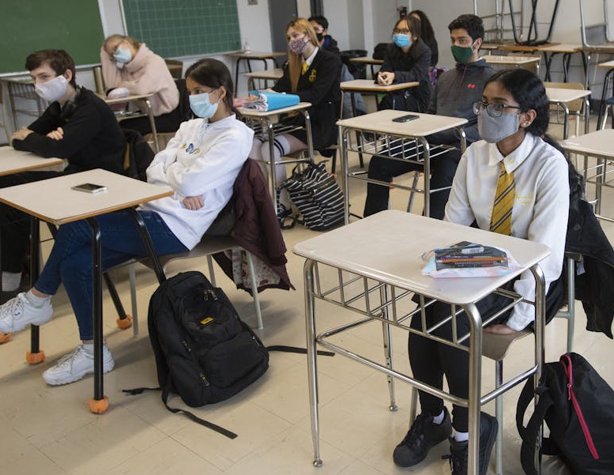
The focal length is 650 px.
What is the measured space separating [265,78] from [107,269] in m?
3.52

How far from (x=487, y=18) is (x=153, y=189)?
6636 millimetres

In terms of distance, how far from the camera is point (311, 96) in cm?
407

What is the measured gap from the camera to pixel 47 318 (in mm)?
2486

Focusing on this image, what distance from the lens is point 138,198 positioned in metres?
2.16

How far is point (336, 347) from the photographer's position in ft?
5.52

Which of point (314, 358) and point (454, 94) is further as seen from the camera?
point (454, 94)

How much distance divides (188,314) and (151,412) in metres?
0.35

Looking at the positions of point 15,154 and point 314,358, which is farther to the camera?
point 15,154

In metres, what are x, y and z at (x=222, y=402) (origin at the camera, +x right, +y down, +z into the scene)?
(-0.29, 0.57, 2.24)

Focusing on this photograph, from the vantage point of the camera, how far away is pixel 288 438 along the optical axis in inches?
79.4

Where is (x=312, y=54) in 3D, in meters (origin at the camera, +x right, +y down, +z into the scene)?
(0.04, -1.20, 4.24)

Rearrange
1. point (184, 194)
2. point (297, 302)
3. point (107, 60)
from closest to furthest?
point (184, 194) < point (297, 302) < point (107, 60)

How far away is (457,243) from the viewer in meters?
1.55

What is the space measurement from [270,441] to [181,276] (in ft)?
2.25

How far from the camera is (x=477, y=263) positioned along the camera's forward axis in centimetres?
137

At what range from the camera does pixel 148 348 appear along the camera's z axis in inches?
104

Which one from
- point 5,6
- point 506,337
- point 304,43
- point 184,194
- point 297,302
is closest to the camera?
point 506,337

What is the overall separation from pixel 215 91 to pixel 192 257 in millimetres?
661

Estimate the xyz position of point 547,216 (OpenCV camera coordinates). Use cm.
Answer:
(63, -6, 168)

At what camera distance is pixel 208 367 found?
86.8 inches

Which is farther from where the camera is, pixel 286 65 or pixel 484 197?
pixel 286 65

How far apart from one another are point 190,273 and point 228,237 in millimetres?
229
